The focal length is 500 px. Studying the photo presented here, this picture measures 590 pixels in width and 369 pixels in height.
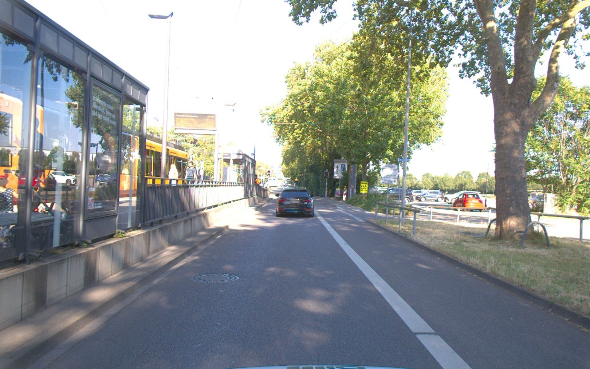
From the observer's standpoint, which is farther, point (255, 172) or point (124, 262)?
point (255, 172)

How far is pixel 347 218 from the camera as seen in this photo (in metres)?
23.5

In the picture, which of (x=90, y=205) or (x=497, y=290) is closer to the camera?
(x=90, y=205)

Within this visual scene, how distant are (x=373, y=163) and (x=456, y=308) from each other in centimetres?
3926

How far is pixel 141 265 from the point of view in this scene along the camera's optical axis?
27.3ft

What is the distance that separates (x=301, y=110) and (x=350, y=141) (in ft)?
43.0

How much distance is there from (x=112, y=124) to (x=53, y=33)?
212 cm

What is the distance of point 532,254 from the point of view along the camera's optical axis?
35.0 ft

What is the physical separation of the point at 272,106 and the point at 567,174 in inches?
1335

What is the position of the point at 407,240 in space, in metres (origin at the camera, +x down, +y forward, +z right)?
(1.59, 13.95, 3.01)

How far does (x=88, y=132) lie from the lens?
667 cm

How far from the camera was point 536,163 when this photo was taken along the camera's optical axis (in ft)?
116

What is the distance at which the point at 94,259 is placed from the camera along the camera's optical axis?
21.6ft

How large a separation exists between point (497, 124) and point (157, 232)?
10.3 meters

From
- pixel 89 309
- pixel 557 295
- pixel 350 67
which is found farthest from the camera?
pixel 350 67

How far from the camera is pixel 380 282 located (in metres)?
7.79

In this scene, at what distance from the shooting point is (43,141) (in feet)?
26.6

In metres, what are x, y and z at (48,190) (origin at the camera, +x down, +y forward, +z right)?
(0.11, 6.56, -3.33)

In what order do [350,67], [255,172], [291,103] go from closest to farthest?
1. [350,67]
2. [255,172]
3. [291,103]

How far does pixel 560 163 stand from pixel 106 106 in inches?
1377

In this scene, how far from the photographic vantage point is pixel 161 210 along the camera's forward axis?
10681 millimetres

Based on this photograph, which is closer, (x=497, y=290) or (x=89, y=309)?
(x=89, y=309)

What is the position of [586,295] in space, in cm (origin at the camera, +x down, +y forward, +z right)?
(141, 645, 373)
